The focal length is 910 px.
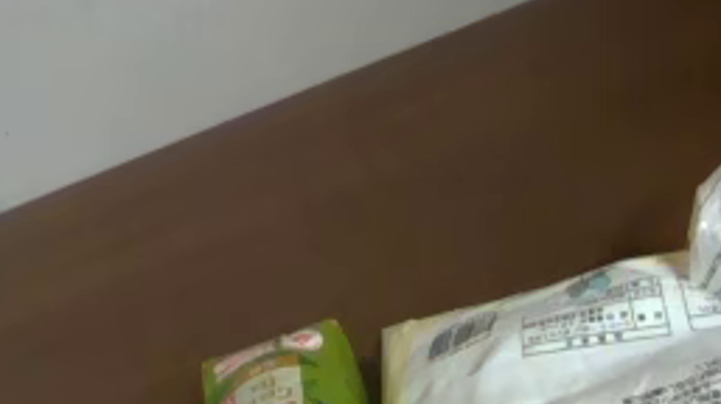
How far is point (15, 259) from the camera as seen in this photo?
550 mm

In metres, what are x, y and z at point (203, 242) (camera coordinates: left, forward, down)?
(0.089, 0.504, 0.023)

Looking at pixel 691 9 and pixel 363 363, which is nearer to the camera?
pixel 363 363

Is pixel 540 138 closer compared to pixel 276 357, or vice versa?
pixel 276 357

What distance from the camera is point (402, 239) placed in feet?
1.495

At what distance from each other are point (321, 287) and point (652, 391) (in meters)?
0.217

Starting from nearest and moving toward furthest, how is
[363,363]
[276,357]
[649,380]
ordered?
[649,380] → [276,357] → [363,363]

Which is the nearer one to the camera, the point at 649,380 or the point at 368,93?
the point at 649,380

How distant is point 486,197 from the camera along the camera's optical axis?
0.468 meters

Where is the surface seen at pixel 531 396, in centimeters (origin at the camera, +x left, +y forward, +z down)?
(-4.6, 26.5, 5.4)

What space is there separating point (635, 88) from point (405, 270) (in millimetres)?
179

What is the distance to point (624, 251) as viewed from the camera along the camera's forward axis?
1.329 feet

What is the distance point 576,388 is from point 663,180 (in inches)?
8.06

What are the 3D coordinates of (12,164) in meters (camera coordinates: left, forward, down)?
(0.240, 0.601, -0.026)

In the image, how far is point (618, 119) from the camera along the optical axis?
49.6cm

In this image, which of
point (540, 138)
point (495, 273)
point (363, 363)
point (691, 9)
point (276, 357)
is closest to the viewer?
point (276, 357)

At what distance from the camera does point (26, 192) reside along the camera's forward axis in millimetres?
613

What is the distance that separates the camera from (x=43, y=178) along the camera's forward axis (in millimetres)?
612

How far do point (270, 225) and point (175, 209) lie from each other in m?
0.078

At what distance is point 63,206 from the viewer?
23.36 inches

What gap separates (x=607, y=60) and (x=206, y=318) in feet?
0.924

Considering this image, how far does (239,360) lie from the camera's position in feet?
1.066

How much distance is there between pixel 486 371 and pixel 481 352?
11mm
